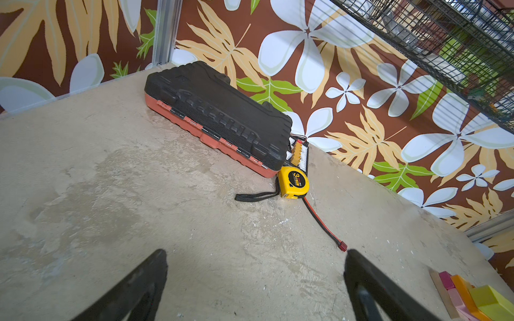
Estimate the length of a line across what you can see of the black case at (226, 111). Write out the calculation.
Actual size ≈ 25.6 cm
Edges: (161, 71), (287, 148)
Size in pixels = √((287 - 161)² + (148 - 71)²) = 148 px
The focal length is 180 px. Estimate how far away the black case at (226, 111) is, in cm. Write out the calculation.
Distance = focal length · actual size / size in pixels = 180 · 25.6 / 148 = 31.1 cm
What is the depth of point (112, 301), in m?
0.062
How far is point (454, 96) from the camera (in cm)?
45.7
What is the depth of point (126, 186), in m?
0.215
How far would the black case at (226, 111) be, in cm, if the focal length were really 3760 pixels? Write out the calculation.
Distance = focal length · actual size / size in pixels = 3760 · 25.6 / 148 = 650.4 cm
